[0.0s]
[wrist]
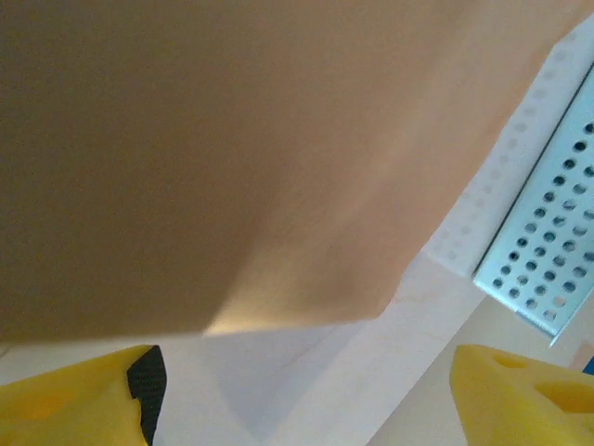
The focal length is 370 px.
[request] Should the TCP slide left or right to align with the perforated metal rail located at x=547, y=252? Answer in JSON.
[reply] {"answer": "right"}
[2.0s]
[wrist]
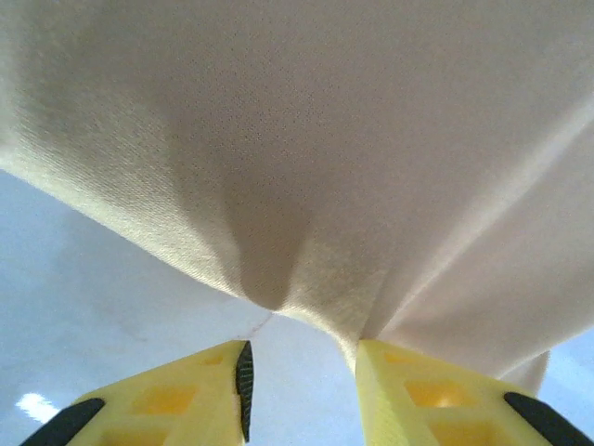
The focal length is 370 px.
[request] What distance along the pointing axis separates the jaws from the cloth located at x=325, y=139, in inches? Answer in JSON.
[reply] {"answer_in": 0.6}
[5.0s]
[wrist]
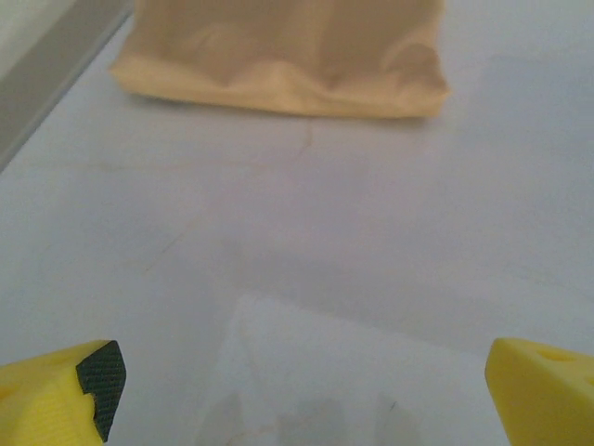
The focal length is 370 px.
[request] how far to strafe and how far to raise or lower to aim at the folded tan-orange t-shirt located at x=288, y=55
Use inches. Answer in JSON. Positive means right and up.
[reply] {"right_in": -0.3, "up_in": 2.6}
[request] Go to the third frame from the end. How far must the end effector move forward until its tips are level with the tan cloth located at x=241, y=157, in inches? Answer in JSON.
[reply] {"answer_in": 1.3}
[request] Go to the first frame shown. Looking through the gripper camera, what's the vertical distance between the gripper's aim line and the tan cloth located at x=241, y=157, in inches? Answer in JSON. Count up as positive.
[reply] {"up_in": 1.7}
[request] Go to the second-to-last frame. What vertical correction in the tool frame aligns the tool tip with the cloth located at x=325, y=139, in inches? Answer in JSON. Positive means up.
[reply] {"up_in": 2.1}
